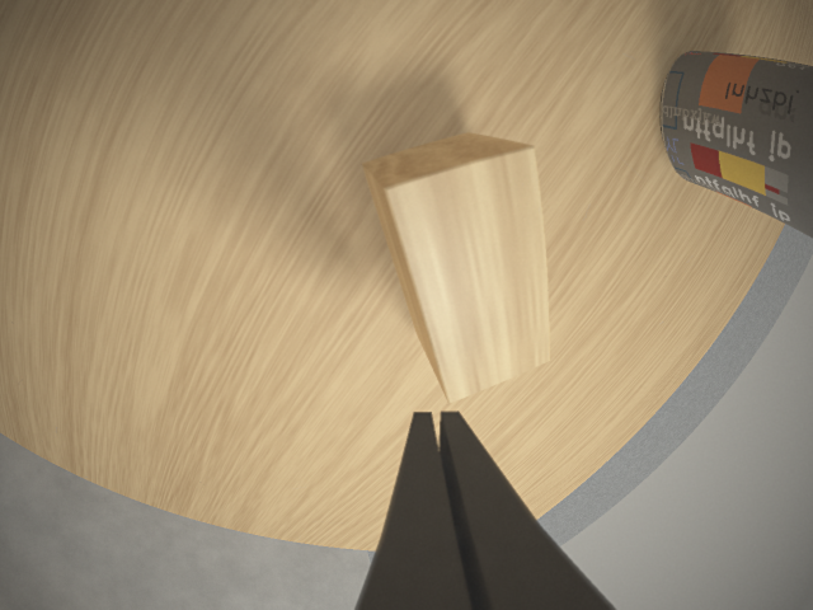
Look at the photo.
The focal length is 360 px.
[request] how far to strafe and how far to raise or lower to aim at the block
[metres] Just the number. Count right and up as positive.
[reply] [0.007, 0.052]
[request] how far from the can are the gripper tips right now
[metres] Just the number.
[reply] 0.163
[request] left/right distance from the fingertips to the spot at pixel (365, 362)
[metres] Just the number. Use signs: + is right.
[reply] -0.026
